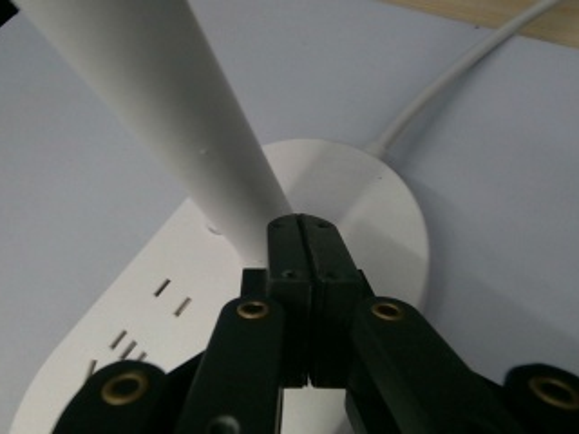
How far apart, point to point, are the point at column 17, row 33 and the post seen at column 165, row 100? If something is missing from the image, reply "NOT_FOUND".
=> Around 39.7 cm.
